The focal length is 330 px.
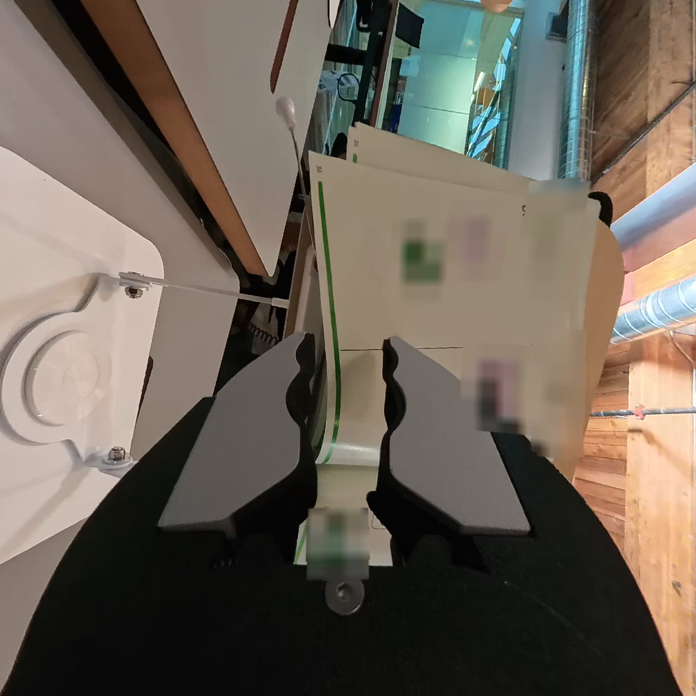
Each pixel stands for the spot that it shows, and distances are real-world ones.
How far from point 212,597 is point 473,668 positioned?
0.120ft

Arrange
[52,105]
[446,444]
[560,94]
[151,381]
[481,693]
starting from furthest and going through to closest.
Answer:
[560,94] > [151,381] > [52,105] > [446,444] > [481,693]

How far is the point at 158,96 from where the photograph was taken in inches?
8.88

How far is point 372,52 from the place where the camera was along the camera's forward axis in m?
2.107

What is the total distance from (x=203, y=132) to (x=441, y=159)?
0.590ft

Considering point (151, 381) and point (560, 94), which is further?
point (560, 94)

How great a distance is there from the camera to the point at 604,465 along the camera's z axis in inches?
123.71

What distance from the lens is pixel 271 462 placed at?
0.073 m

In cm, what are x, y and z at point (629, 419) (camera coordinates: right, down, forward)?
(217.0, 56.8, 252.7)

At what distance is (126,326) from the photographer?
0.869 ft

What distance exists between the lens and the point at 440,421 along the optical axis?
0.278 feet

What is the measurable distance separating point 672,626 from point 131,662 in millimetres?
3523

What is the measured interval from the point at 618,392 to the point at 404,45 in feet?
17.005

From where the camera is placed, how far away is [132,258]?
0.264 meters

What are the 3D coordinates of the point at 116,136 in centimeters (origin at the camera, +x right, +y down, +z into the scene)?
(-15.9, -14.4, 23.6)

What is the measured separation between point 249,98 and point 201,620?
401 millimetres

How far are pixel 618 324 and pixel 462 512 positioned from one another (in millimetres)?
2887

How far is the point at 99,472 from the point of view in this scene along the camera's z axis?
0.261m

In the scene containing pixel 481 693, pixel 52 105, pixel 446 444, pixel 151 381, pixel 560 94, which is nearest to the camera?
pixel 481 693

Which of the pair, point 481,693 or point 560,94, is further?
point 560,94

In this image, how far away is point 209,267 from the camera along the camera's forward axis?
1.299 ft

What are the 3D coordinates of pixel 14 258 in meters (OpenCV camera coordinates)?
(-0.176, -0.046, 0.177)
